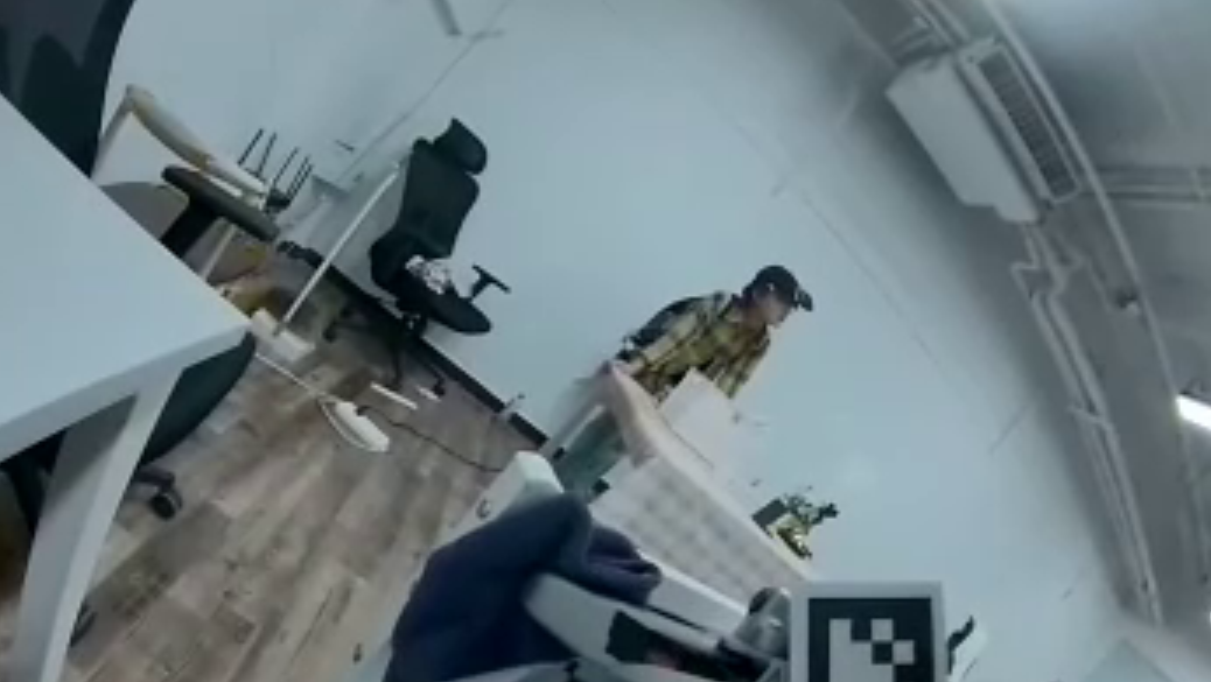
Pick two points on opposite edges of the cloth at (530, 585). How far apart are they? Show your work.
Real span ≈ 13.5 cm
Endpoints: (386, 668), (620, 535)
Span in pixels = √((620 − 386)² + (668 − 535)²) = 269 px
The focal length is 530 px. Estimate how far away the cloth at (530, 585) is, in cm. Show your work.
Distance from the camera = focal length × real span / span in pixels = 530 × 13.5 / 269 = 26.6 cm
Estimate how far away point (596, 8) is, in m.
2.32
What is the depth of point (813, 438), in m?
3.10
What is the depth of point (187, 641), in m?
0.81
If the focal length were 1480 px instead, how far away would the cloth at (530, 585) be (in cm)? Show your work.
Distance from the camera = focal length × real span / span in pixels = 1480 × 13.5 / 269 = 74.3 cm
